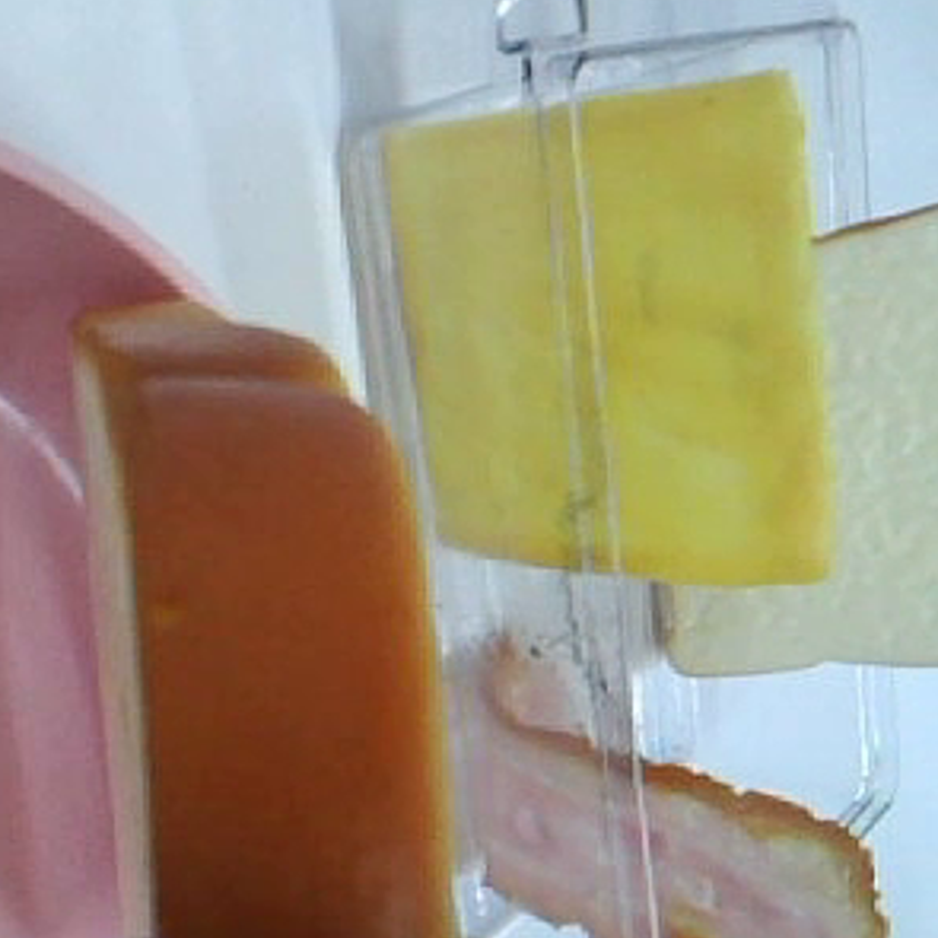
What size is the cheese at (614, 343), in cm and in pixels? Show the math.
Real size ~ 7.9 cm
Endpoints: (590, 101), (637, 572)
Apparent size = sqrt((637 - 590)**2 + (572 - 101)**2) = 473 px
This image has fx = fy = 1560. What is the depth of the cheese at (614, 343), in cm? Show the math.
Distance = focal length * real size / apparent size = 1560 * 7.9 / 473 = 26.1 cm
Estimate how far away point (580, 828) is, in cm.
30.3
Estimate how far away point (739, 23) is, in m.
0.322
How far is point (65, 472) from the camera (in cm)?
23.2
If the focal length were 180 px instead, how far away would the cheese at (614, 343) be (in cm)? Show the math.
Distance = focal length * real size / apparent size = 180 * 7.9 / 473 = 3.0 cm
